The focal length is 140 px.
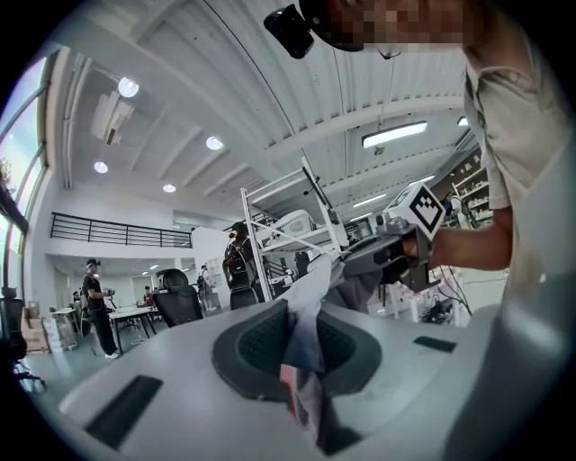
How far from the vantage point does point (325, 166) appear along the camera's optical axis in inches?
100.16

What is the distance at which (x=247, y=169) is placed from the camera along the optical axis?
626.0 cm

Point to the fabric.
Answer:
(301, 347)

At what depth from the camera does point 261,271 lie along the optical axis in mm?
976

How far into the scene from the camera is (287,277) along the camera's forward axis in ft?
11.04

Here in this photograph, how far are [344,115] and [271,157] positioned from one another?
1177 mm

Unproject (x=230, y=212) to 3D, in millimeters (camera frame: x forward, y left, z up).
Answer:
(9015, 4085, 1285)

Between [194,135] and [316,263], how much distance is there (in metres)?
5.68

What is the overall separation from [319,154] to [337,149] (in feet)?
1.12

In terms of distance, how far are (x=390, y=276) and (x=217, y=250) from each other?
5.84m

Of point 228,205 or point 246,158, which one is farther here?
point 228,205

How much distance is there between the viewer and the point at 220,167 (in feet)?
18.44

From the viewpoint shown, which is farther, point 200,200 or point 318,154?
point 200,200

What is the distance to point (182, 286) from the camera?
0.83 m

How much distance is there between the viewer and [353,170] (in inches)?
115.05

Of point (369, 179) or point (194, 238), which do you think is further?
point (194, 238)

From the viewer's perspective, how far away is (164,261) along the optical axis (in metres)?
4.58

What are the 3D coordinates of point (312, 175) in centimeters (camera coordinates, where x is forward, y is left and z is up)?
(93.0, -17.1, 40.7)
